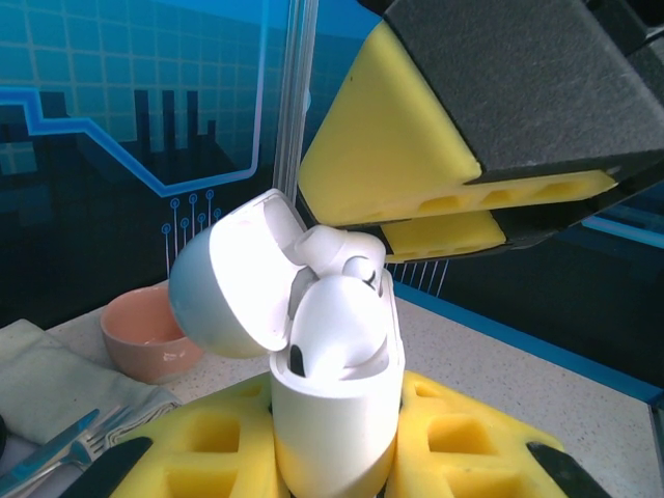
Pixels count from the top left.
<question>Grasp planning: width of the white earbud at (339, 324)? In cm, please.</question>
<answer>Best guess: 1.5 centimetres.</answer>
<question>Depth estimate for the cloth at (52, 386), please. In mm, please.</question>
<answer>About 410 millimetres.</answer>
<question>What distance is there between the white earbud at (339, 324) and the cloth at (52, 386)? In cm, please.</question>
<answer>Best guess: 46.9 centimetres.</answer>
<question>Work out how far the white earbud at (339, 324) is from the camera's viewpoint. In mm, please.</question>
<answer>The camera is 63 millimetres from the white earbud at (339, 324).</answer>
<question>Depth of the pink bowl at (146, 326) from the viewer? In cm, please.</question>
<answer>It's 49.9 centimetres away.</answer>
